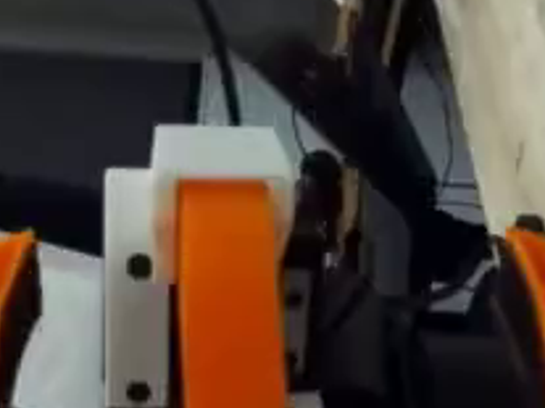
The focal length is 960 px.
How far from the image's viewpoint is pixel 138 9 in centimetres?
382.4

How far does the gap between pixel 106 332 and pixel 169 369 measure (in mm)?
23

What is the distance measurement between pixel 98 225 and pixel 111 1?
3570mm

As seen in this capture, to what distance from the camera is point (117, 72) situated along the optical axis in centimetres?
395.7

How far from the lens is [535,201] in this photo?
507 mm

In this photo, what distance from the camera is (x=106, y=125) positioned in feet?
12.267

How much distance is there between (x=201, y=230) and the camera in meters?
0.205

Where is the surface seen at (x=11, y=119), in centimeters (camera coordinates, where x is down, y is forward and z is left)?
(-32.6, 368.7, 100.8)

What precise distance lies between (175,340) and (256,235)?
95 mm

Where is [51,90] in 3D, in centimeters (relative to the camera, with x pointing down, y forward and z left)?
(-45.4, 383.0, 88.8)

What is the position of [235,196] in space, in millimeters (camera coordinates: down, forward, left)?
(-2, 210, 8)

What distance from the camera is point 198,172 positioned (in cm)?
21.9

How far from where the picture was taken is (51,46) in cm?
388.5

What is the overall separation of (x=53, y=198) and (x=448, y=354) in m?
0.186

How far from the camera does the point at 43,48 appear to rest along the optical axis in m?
3.936

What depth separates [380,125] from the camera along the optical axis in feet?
2.556
